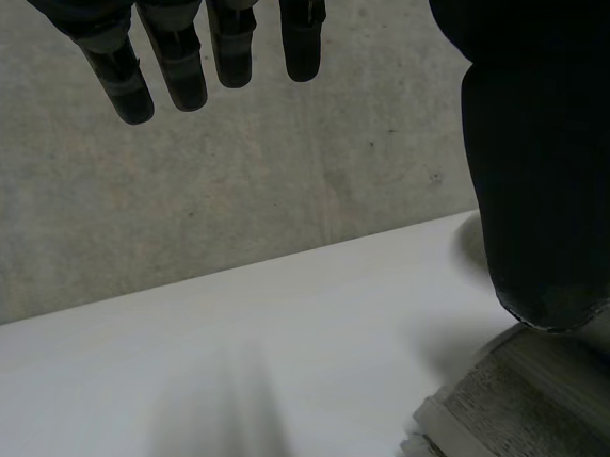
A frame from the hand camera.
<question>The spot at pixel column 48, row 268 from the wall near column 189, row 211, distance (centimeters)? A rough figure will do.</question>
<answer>22cm</answer>
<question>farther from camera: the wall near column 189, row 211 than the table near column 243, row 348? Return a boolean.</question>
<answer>true</answer>
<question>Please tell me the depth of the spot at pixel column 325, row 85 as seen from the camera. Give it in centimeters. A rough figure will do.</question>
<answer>65cm</answer>
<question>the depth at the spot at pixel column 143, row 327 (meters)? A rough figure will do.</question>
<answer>0.52m</answer>
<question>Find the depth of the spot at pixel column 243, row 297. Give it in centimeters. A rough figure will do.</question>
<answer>56cm</answer>
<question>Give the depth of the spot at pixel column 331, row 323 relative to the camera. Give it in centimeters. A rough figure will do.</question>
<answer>46cm</answer>
